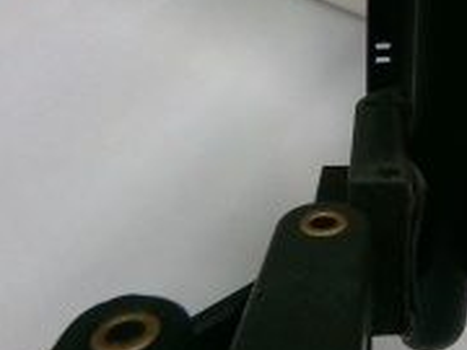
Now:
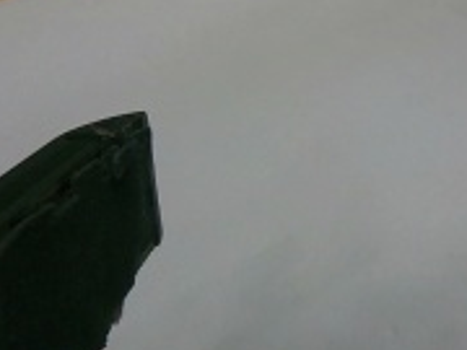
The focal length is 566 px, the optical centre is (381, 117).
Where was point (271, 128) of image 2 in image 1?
out of view
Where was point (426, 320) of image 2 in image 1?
out of view
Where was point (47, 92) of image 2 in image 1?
out of view
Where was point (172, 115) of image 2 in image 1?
out of view
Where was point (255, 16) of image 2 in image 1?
out of view
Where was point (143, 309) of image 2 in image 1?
out of view
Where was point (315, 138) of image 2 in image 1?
out of view
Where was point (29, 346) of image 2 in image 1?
on the gripper
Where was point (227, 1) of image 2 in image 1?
out of view
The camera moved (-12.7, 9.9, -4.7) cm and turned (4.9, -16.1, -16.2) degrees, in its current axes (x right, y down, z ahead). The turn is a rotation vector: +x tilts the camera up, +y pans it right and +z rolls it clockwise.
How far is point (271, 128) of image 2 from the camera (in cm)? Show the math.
Match in image 1: out of view, so can't triangulate
Estimated depth ≈ 24.7 cm
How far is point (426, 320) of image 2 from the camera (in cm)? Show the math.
Match in image 1: out of view, so can't triangulate
Estimated depth ≈ 18.4 cm
